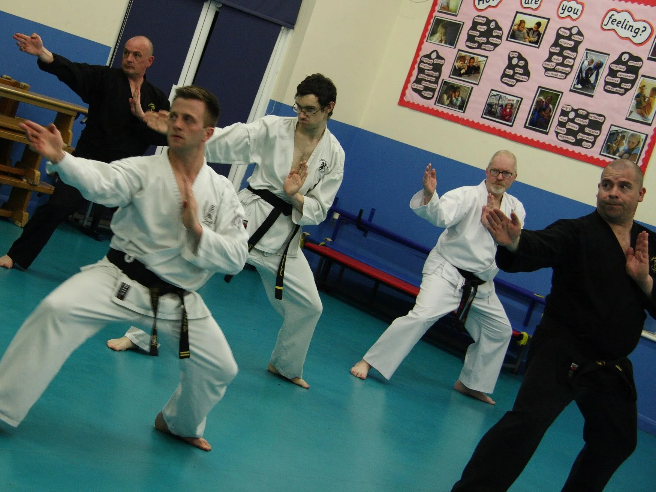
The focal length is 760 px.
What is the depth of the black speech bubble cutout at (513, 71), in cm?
687.5
